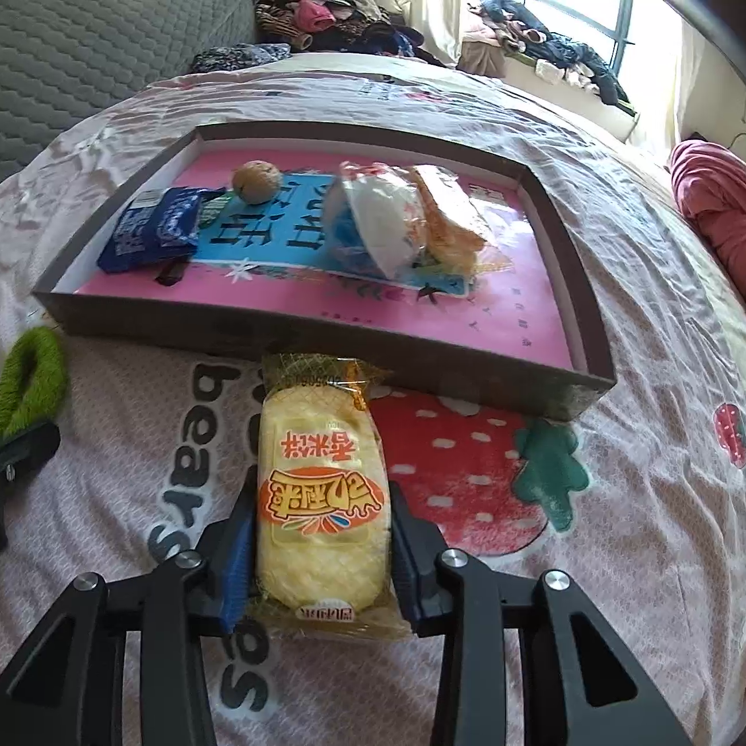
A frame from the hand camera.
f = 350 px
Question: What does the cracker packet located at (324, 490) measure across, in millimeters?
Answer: about 36 mm

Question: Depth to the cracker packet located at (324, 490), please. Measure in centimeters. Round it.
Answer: about 9 cm

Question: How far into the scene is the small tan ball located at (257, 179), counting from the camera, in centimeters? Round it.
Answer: about 18 cm

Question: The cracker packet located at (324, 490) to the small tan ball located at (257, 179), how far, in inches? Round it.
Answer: about 7 in

